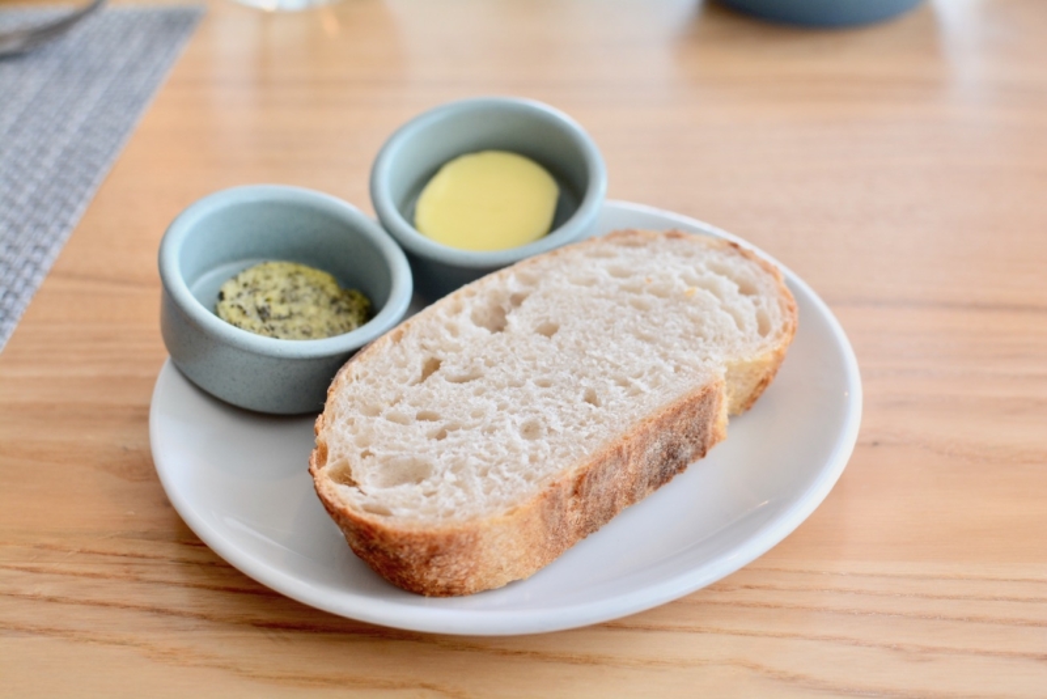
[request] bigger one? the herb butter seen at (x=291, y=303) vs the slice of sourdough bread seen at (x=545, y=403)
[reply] slice of sourdough bread
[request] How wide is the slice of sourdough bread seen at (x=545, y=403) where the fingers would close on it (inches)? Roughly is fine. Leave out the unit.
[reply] 3
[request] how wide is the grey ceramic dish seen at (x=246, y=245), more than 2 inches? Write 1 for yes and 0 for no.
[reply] 1
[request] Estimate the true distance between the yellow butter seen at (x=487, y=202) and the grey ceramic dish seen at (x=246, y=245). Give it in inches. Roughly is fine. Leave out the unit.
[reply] 3
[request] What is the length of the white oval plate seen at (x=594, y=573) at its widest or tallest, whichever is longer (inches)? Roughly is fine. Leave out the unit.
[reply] 6
